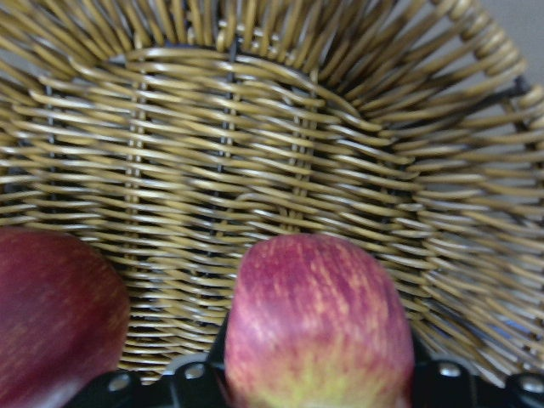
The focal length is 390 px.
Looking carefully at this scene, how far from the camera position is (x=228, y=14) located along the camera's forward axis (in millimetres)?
123

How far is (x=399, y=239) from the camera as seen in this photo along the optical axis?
158 millimetres

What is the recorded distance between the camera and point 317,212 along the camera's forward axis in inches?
6.12

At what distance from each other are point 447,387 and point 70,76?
15.3 cm

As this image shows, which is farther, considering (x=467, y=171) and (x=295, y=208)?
(x=295, y=208)

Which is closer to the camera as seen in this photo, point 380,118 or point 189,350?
point 380,118

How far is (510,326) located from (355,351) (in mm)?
74

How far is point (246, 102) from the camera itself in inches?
5.59

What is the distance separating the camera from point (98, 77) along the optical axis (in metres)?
0.137

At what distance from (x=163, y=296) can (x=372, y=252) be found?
9.1 cm

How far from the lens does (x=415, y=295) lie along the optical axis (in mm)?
166

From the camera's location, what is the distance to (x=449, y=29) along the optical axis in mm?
99

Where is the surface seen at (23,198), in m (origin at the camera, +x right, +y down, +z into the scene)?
(-0.099, -0.003, 0.155)

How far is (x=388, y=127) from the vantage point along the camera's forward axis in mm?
140

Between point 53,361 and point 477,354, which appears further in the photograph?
point 477,354

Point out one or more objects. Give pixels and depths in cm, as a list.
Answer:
- apple (318, 314): 10.7 cm

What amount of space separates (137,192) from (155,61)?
0.161 feet

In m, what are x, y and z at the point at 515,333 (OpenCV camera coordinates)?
(0.086, 0.046, 0.140)
